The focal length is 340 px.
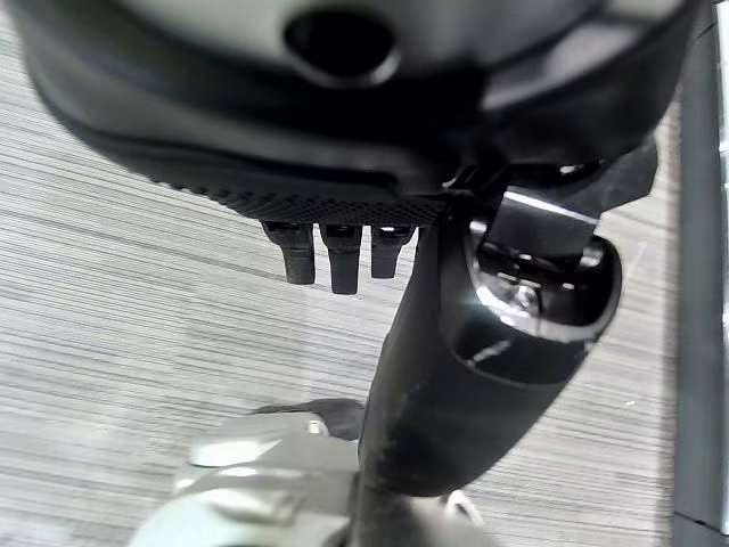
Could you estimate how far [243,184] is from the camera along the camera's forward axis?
0.068 metres

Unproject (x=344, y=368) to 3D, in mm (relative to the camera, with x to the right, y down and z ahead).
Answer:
(-55, 124, 536)

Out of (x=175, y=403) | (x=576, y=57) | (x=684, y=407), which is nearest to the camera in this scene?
(x=576, y=57)

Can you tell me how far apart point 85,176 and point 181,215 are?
141 millimetres

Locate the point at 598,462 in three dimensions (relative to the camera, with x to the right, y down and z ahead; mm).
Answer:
(398, 315, 629)

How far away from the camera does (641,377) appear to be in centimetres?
65.2

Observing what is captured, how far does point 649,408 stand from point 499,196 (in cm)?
79.2

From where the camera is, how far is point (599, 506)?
24.43 inches

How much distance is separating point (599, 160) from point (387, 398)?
0.068 m

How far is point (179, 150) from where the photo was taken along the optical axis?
0.058 metres

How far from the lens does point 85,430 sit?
46.2 cm

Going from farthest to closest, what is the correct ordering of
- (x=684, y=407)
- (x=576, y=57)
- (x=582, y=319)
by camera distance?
(x=684, y=407)
(x=582, y=319)
(x=576, y=57)

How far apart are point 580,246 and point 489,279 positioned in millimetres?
18

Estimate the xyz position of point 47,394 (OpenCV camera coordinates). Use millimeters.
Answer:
(-443, 141, 457)

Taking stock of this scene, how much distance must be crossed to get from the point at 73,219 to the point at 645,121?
25.75 inches

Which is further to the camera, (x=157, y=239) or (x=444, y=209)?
(x=157, y=239)

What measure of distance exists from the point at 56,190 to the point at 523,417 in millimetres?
670

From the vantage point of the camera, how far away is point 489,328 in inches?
2.61

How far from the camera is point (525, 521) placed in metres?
0.599

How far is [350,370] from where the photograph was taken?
53.6cm

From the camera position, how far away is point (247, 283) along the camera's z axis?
20.93 inches

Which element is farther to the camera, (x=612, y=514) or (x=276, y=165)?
(x=612, y=514)

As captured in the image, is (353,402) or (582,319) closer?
(582,319)
